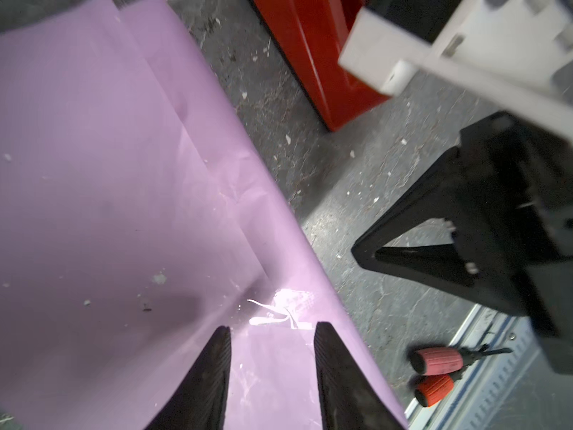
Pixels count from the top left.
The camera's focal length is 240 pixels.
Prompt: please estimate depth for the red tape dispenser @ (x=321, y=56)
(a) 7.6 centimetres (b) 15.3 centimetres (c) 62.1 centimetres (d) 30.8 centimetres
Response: b

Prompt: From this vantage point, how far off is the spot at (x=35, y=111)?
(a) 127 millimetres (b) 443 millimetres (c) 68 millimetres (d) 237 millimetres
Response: c

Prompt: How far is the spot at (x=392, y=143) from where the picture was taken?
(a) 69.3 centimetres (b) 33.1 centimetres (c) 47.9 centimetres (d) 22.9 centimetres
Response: d

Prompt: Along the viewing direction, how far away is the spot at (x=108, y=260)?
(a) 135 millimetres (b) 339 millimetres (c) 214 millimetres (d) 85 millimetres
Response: d

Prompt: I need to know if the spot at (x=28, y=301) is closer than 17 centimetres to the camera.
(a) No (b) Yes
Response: b

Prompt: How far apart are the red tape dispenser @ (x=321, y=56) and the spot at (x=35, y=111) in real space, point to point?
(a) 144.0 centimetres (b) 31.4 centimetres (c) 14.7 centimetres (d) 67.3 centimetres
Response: c

